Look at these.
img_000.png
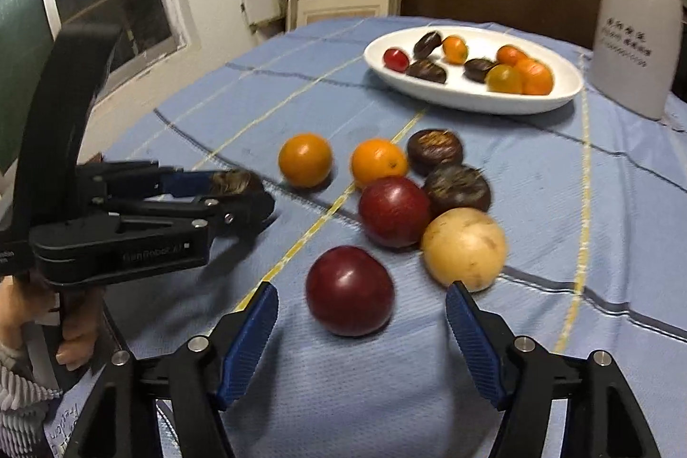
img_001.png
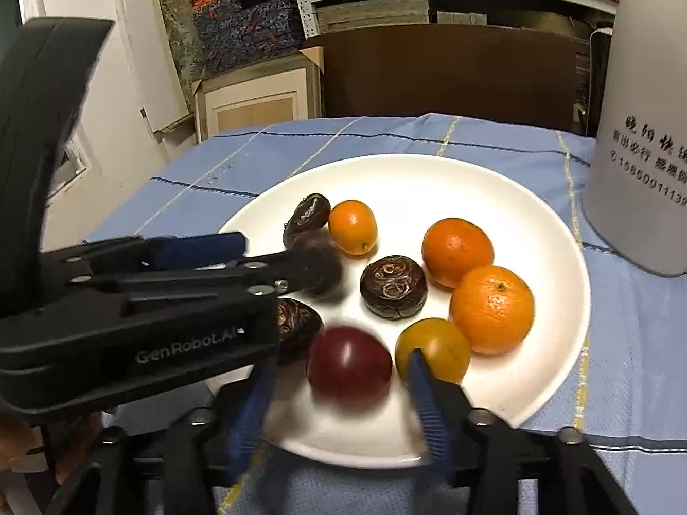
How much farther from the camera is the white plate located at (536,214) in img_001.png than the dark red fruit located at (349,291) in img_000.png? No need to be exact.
8 cm
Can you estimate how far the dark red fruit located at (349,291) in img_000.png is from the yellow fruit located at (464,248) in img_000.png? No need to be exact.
5 cm
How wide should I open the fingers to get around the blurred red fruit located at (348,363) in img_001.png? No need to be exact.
4 cm
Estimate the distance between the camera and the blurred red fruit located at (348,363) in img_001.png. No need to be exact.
12 cm
